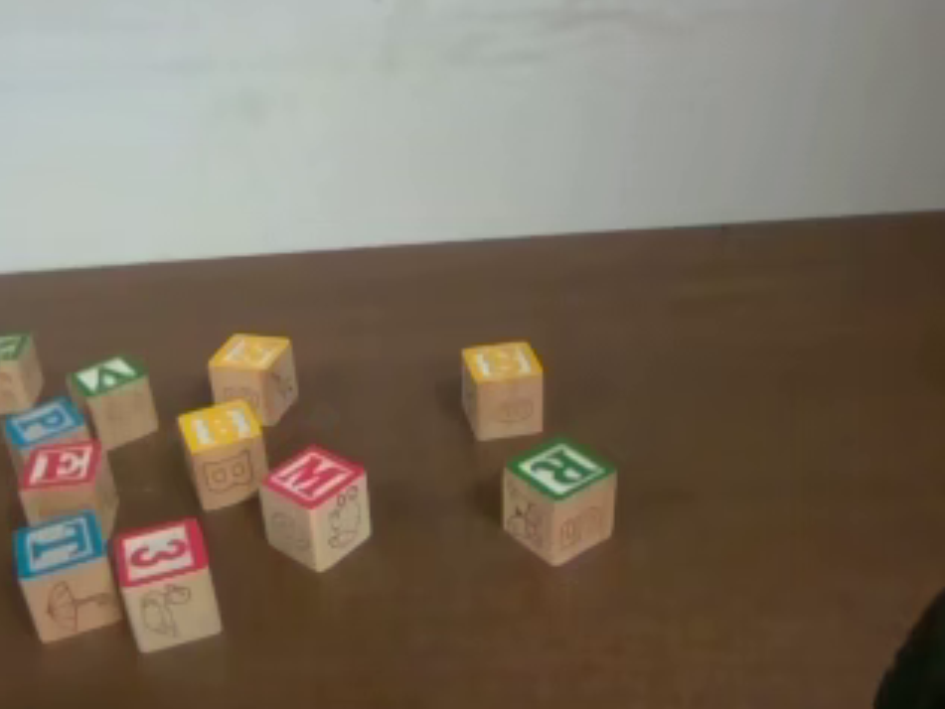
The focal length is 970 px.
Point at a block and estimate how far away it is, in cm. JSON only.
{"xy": [561, 481], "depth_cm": 34.6}
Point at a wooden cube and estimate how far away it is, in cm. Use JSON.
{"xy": [317, 513], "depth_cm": 35.2}
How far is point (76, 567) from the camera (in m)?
0.334
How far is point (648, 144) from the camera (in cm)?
58.7
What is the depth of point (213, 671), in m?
0.326
